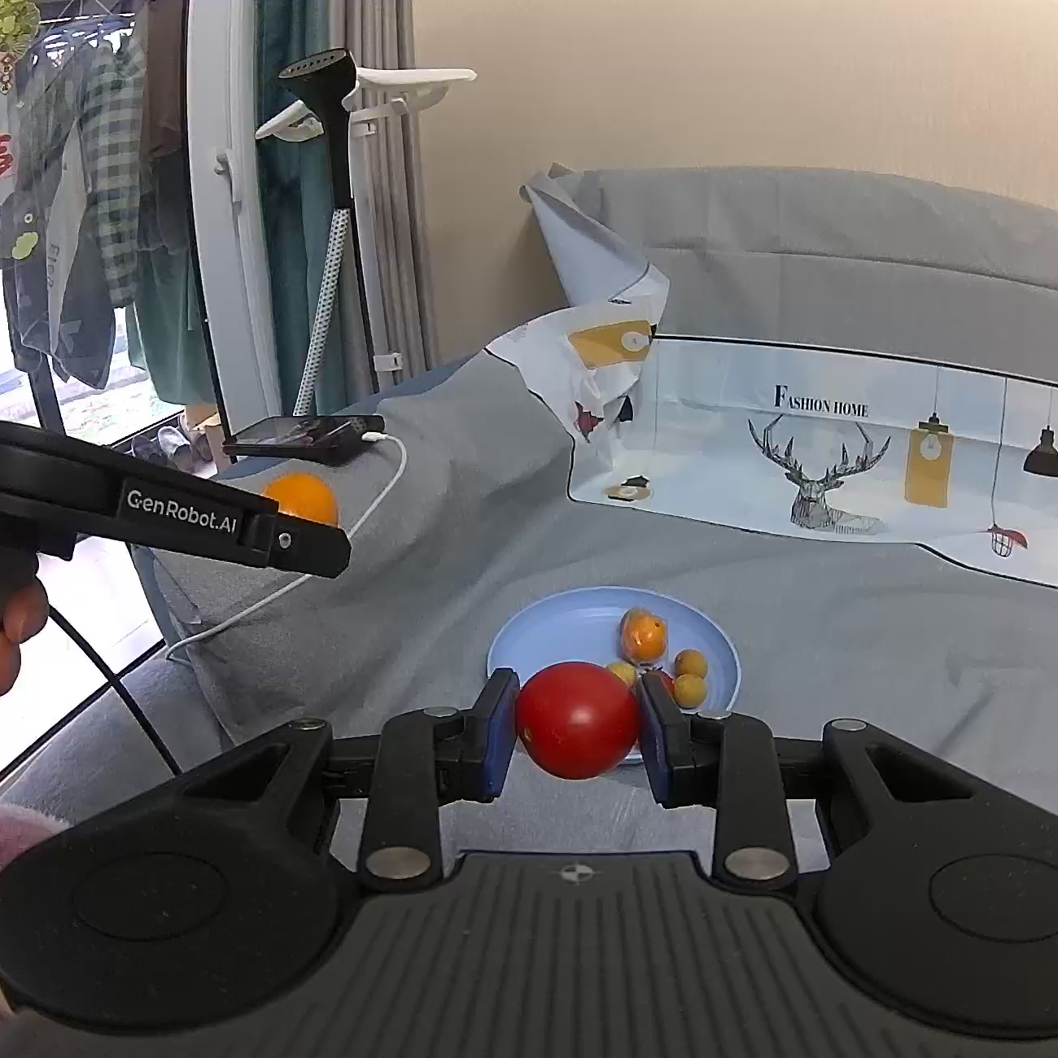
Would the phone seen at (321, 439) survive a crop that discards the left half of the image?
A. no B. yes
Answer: A
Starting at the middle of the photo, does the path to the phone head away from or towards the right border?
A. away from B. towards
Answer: A
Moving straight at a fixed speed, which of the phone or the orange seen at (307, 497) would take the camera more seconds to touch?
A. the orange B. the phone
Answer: B
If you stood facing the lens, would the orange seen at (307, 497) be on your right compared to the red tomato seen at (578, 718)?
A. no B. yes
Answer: B
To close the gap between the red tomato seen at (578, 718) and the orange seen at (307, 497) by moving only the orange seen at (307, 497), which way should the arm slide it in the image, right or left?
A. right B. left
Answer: A
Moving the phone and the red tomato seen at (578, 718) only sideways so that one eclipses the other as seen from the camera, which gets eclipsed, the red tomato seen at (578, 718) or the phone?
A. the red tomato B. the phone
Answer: B
